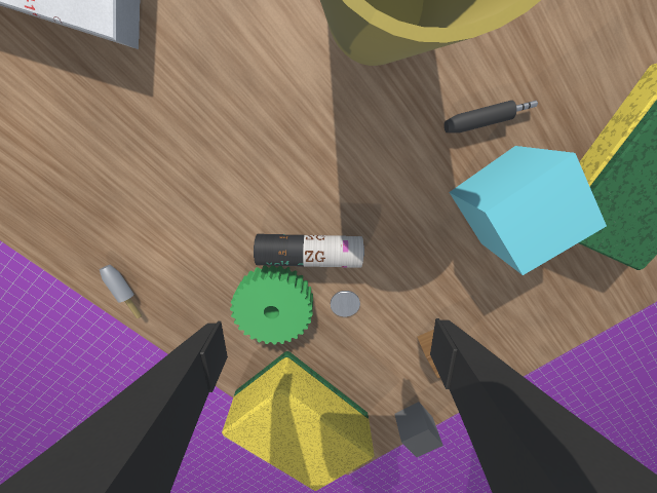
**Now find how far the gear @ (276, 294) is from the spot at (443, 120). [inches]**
About 6 in.

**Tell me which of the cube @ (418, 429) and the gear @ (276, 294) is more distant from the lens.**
The cube.

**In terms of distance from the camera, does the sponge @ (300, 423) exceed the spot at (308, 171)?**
Yep.

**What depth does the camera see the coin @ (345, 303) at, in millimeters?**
About 221 mm.

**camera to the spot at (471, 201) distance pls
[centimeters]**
About 16 cm.

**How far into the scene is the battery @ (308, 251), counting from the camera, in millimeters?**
About 183 mm.

